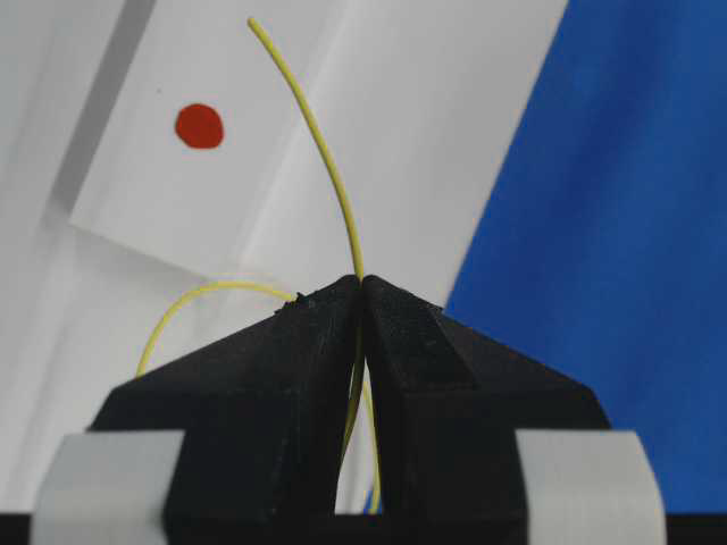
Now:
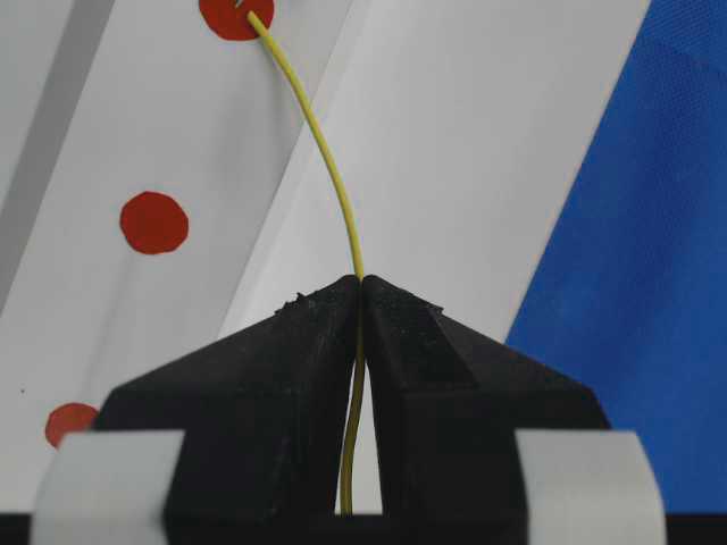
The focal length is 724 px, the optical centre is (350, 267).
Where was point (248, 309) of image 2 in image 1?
[327, 54]
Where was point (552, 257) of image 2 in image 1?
[563, 37]
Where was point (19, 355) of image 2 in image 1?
[157, 62]
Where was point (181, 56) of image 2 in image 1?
out of view
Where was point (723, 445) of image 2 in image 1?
[705, 207]
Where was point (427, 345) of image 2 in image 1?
on the gripper
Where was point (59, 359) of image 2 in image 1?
[188, 66]
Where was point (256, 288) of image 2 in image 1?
[333, 38]
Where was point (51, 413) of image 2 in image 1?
[179, 111]
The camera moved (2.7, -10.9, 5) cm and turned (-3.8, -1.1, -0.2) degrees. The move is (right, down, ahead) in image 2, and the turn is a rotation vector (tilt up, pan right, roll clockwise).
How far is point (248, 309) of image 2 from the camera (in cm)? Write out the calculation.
Same point in image 1: (327, 54)
Lens distortion: small
With the camera's turn undone = (327, 54) rotated by (3.8, 1.1, 0.2) degrees = (341, 1)
Disparity in y = 1 − 309 = -308 px
Pixels from centre = 1 − 267 = -266 px
Depth = (focal length × move down − pixels from centre × move ahead) / disparity = (724 × (-10.9) − (-266) × 5) / (-308) = (-7891.6 − (-1330)) / (-308) = -6561.6 / (-308) = 21.3 cm
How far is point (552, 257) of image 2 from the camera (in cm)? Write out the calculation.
Same point in image 1: (563, 37)
Lens distortion: small
With the camera's turn undone = (563, 37) rotated by (3.8, 1.1, 0.2) degrees = (584, -18)
Disparity in y = -18 − 257 = -275 px
Pixels from centre = -18 − 267 = -285 px
Depth = (focal length × move down − pixels from centre × move ahead) / disparity = (724 × (-10.9) − (-285) × 5) / (-275) = (-7891.6 − (-1425)) / (-275) = -6466.6 / (-275) = 23.5 cm
